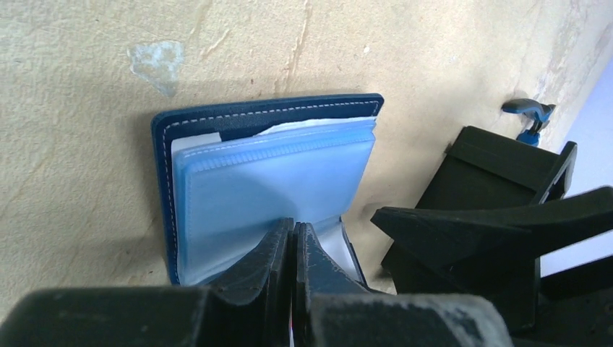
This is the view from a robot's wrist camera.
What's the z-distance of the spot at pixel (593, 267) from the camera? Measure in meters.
0.157 meters
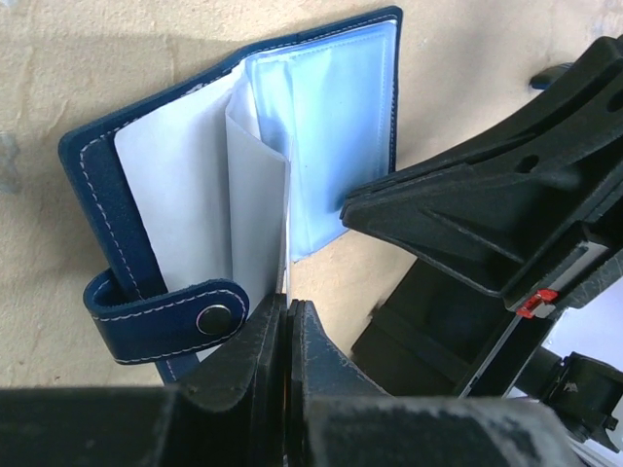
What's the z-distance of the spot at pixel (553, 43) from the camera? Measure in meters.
0.304 meters
